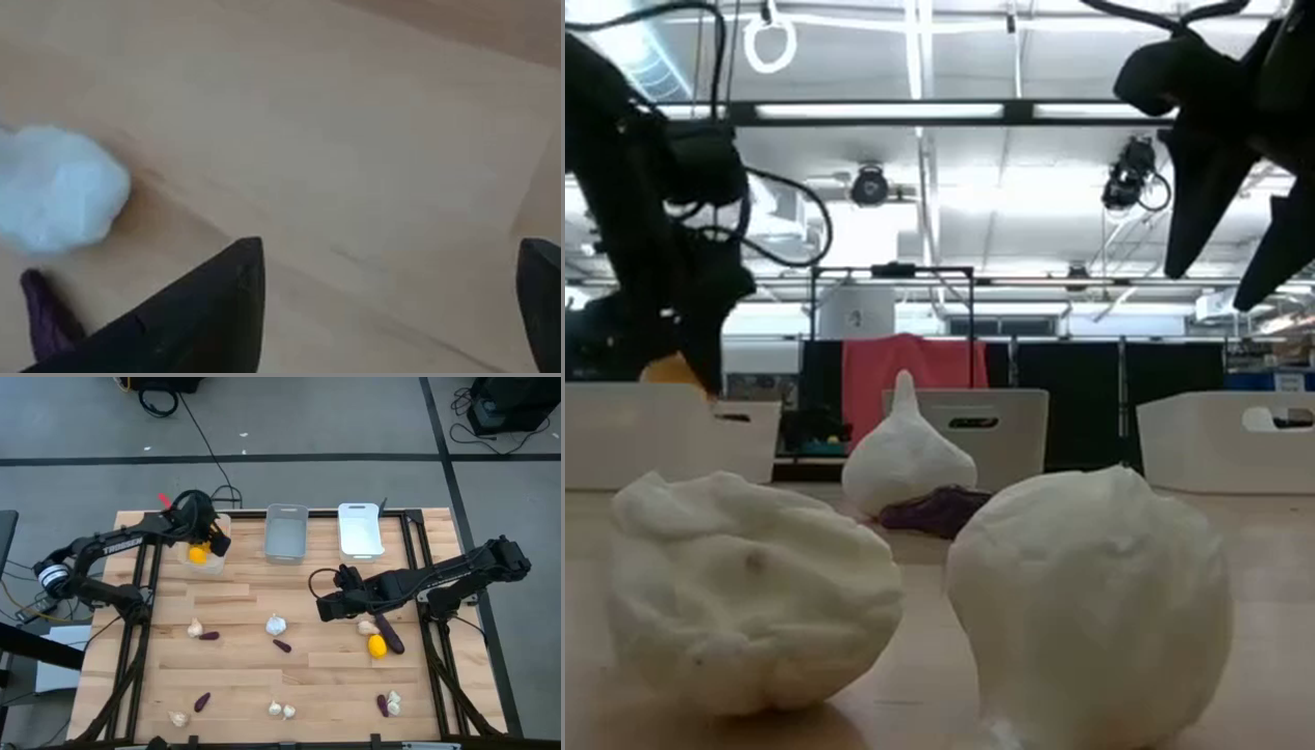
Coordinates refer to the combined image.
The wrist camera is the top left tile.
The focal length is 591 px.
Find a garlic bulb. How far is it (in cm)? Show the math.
Pixel: (42, 184)
Edge pixels: (25, 251), (47, 124)
Size in the image = sqrt((47 - 25)^2 + (251 - 124)^2) = 129 px
Actual size ≈ 5.3 cm
Distance from the camera = focal length * actual size / size in the image = 591 * 5.3 / 129 = 24.3 cm
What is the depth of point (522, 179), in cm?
22.3
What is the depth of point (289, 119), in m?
0.251
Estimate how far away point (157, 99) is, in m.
0.270
